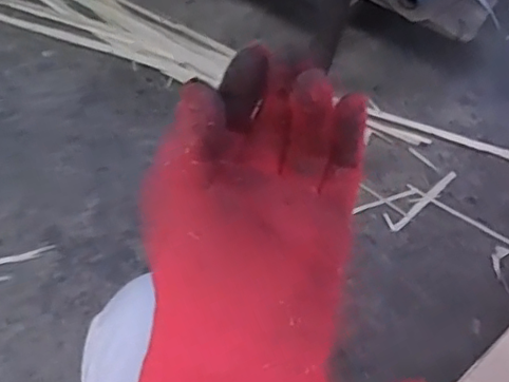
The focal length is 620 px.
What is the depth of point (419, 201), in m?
1.077
